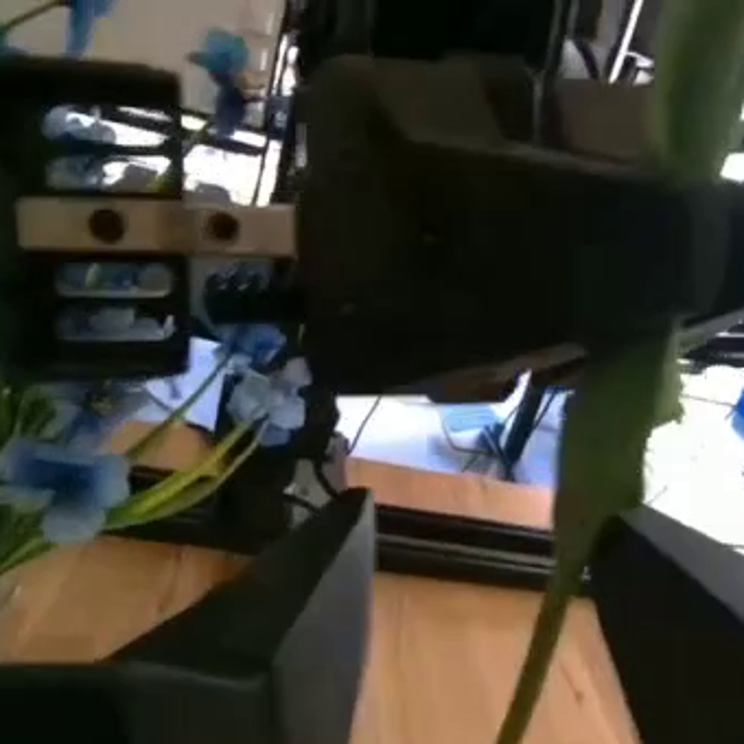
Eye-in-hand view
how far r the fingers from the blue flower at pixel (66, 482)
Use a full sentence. The distance from the fingertips to the blue flower at pixel (66, 482) is 5.8 inches.
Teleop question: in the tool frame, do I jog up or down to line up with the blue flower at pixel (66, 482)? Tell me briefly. Move the gripper down.
